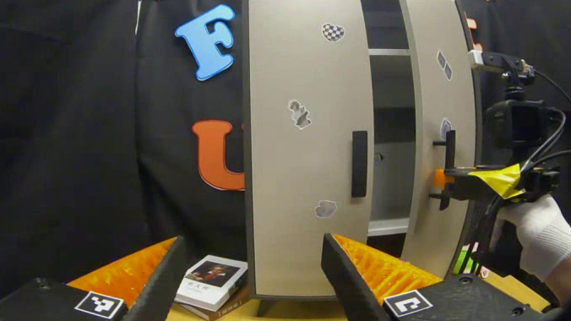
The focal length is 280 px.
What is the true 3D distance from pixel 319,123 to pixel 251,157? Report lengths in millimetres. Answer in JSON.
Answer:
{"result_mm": 157}
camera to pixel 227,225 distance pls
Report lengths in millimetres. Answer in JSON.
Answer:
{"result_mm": 1101}
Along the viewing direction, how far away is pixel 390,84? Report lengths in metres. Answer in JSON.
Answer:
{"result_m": 0.781}
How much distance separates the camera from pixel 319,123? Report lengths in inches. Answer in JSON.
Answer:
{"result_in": 20.5}
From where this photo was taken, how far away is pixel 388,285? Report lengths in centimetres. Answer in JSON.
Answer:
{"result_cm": 10.1}
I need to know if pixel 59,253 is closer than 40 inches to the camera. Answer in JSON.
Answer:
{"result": true}
